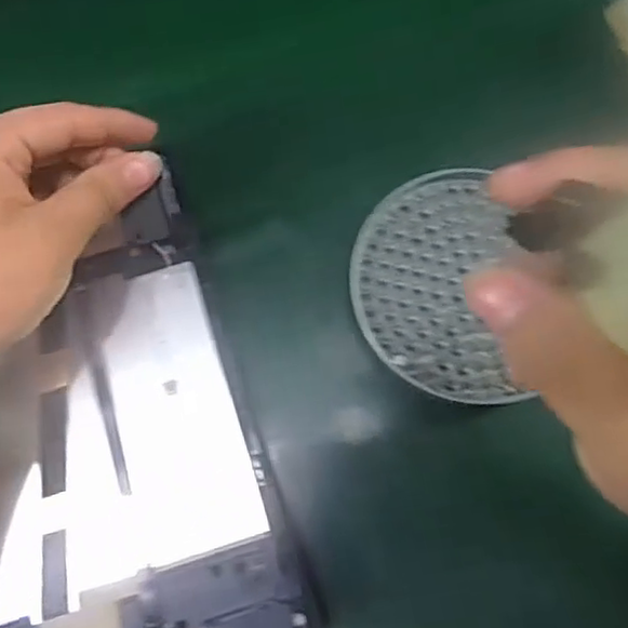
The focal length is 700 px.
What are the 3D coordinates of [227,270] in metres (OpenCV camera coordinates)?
(-0.048, -0.025, 0.361)

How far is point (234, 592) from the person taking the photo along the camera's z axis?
1.025 feet

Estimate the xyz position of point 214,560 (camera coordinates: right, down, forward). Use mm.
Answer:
(-46, 104, 315)

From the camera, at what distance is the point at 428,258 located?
357mm

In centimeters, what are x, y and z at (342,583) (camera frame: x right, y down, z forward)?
(0.9, 12.2, 34.7)

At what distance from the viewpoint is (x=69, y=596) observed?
0.31m

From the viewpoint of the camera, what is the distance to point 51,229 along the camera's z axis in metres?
0.28

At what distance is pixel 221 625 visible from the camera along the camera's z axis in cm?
30.9

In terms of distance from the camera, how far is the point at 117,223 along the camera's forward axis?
0.31m

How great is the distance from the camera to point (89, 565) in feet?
1.04

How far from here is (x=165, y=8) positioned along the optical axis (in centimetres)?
65.6

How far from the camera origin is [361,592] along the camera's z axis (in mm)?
346

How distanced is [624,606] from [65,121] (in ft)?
1.04
